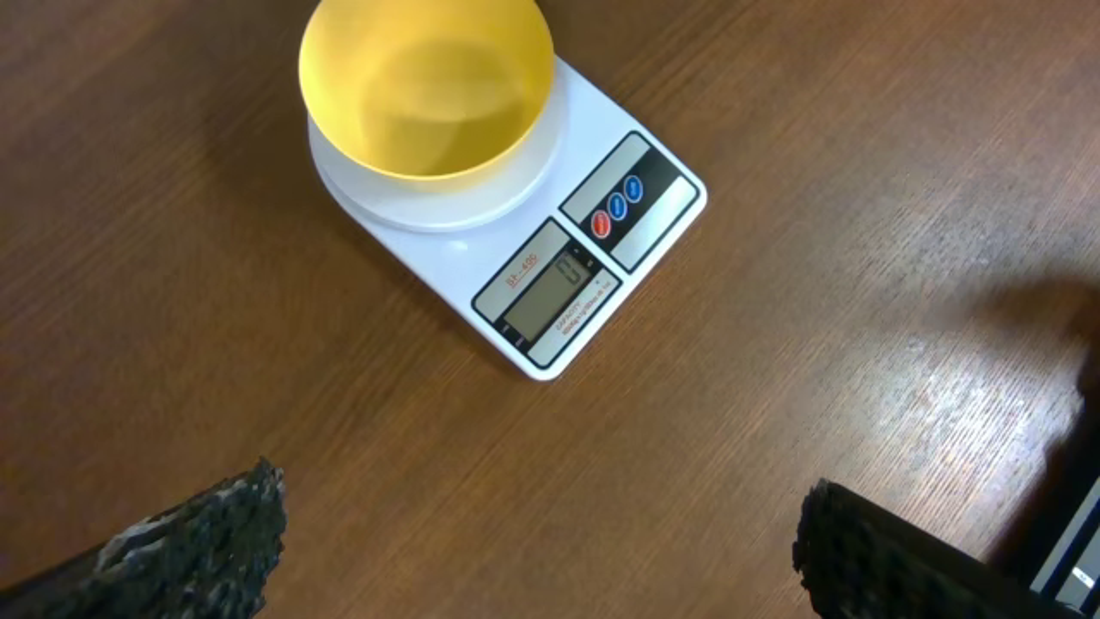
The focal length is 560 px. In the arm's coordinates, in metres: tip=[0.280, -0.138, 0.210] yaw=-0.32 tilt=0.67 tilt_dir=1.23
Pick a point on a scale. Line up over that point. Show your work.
Scale: pixel (550, 282)
Going straight down, the gripper lands at: (541, 456)
Offset right in the picture ≈ 0.003 m
Offset up in the picture ≈ 0.095 m
Picture right, in the arm's axes = (cos(yaw), sin(yaw)) = (cos(-0.32), sin(-0.32)) = (0.949, -0.315)
Picture up, in the arm's axes = (-sin(yaw), cos(yaw)) = (0.315, 0.949)
Move = offset right · picture right + offset up · picture up = 0.003 · (0.949, -0.315) + 0.095 · (0.315, 0.949) = (0.033, 0.089) m
Target = tip + move = (0.280, -0.138) + (0.033, 0.089) = (0.313, -0.049) m
Distance to move = √(0.033² + 0.089²) = 0.095 m
Lined up already (within 0.02 m)? 0.095 ≥ 0.02, so no
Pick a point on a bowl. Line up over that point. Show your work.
Bowl: pixel (427, 86)
Going straight down, the gripper lands at: (541, 456)
Offset right in the picture ≈ -0.066 m
Offset up in the picture ≈ 0.197 m
Picture right, in the arm's axes = (cos(yaw), sin(yaw)) = (cos(-0.32), sin(-0.32)) = (0.949, -0.315)
Picture up, in the arm's axes = (-sin(yaw), cos(yaw)) = (0.315, 0.949)
Move = offset right · picture right + offset up · picture up = -0.066 · (0.949, -0.315) + 0.197 · (0.315, 0.949) = (-0.001, 0.208) m
Target = tip + move = (0.280, -0.138) + (-0.001, 0.208) = (0.279, 0.070) m
Distance to move = √((-0.001)² + 0.208²) = 0.208 m
Lined up already (within 0.02 m)? 0.208 ≥ 0.02, so no
